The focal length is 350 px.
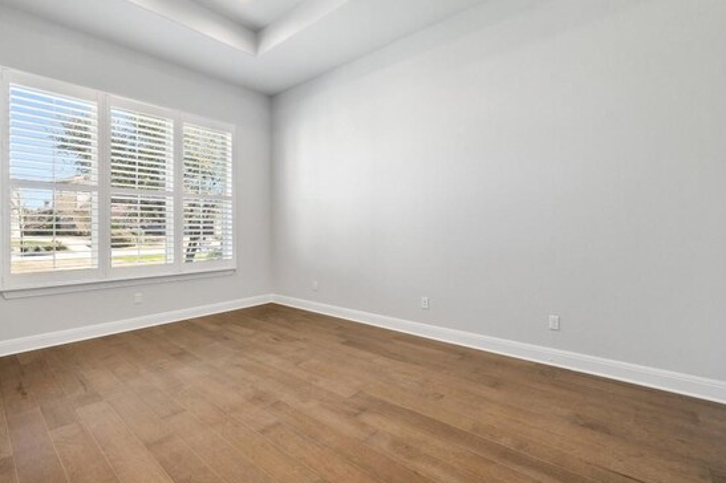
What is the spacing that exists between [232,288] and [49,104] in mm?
2870

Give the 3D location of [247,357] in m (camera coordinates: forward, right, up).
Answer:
(3.07, -1.03, -1.02)

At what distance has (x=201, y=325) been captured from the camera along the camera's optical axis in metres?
4.01

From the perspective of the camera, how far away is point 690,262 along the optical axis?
2.52m

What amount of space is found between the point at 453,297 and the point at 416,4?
2.77m

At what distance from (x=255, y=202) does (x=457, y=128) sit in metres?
3.08

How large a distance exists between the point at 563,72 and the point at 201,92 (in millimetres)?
4041

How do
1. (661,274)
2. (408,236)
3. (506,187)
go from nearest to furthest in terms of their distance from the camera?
(661,274), (506,187), (408,236)

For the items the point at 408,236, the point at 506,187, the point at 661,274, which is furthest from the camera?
the point at 408,236

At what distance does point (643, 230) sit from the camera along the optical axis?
8.68 ft

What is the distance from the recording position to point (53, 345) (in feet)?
10.5

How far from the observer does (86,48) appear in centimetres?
338

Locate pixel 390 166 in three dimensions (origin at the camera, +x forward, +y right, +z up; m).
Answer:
(3.97, 0.30, 0.85)

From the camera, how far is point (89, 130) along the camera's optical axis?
343 centimetres

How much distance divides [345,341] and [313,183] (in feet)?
7.32

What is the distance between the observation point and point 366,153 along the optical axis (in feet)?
13.7

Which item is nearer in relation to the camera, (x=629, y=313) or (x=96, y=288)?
(x=629, y=313)

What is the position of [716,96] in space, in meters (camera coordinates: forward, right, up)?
(2.40, 2.24, 0.94)

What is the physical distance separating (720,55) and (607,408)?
2344 mm

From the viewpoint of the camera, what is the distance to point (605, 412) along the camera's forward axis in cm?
229

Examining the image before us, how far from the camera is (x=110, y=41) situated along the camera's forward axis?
11.6ft

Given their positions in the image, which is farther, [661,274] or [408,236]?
[408,236]
